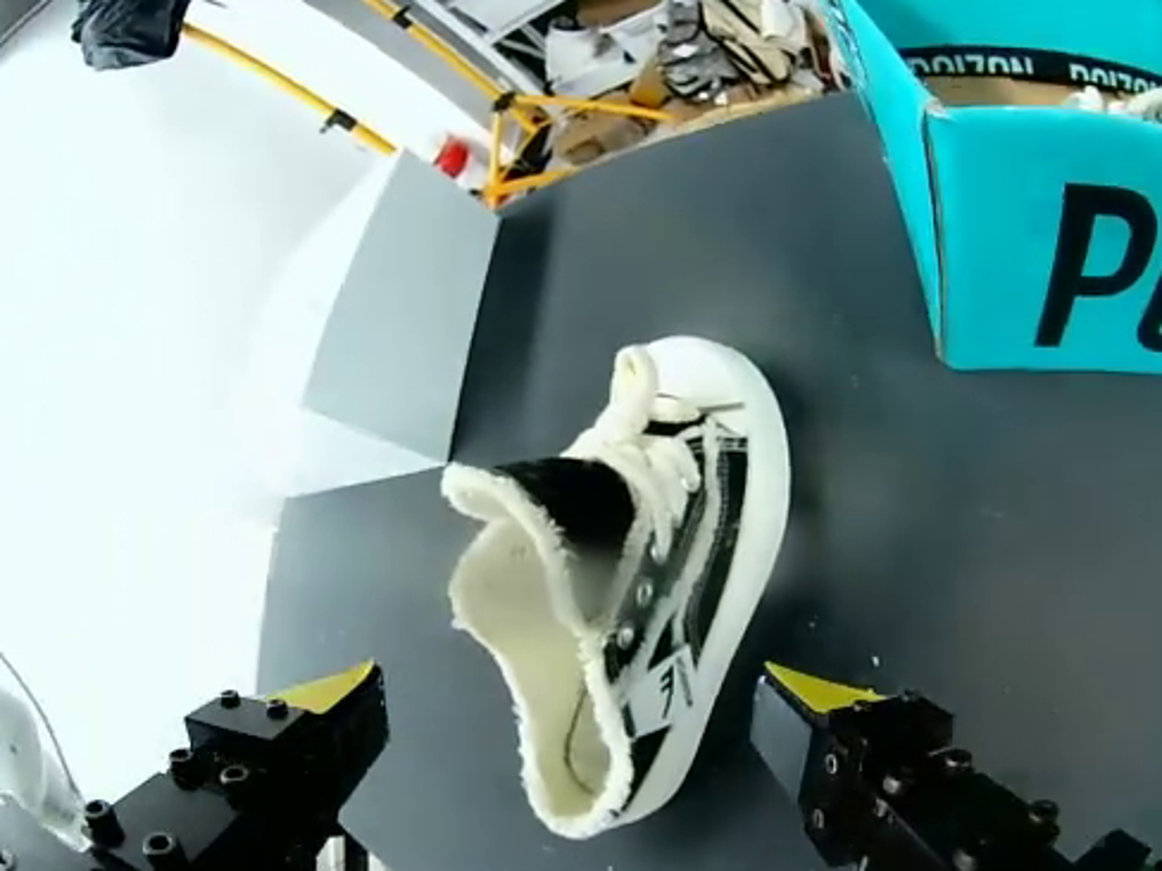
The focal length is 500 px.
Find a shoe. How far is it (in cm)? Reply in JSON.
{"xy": [610, 577], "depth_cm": 17.0}
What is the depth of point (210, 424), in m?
1.246
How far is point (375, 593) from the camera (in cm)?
44.2
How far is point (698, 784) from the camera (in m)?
0.222
